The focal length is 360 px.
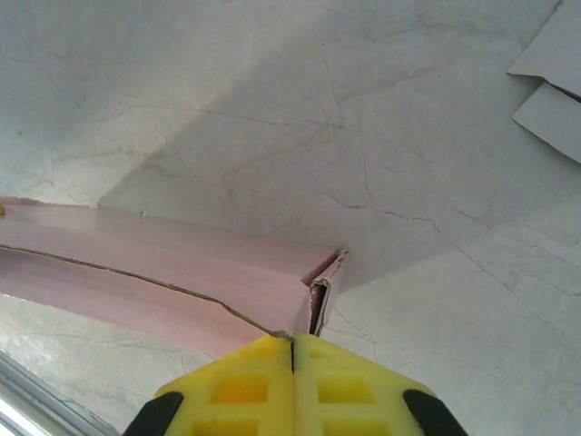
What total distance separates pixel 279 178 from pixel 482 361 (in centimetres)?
17.2

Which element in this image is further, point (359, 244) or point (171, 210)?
point (171, 210)

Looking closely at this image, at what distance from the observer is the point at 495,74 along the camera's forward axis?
0.706ft

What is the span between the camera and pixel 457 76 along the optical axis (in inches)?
8.66

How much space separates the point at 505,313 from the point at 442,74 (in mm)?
152

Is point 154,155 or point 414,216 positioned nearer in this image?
point 414,216

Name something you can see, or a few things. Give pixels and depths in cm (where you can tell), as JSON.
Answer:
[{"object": "pink paper box", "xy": [182, 273]}, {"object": "marbled table", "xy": [273, 91], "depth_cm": 24.7}]

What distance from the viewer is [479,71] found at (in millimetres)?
217

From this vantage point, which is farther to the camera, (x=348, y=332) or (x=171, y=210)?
(x=171, y=210)

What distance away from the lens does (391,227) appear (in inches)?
9.01

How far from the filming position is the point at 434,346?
0.223 metres

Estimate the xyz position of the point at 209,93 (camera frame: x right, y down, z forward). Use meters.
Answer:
(-0.056, -0.092, 0.259)

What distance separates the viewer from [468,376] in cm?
21.8

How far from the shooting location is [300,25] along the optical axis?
0.798ft

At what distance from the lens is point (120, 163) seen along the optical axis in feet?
0.905

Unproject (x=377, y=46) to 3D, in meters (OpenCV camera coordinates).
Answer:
(0.059, -0.112, 0.231)

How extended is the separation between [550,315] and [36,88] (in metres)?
0.409

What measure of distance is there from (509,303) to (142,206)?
0.258 metres
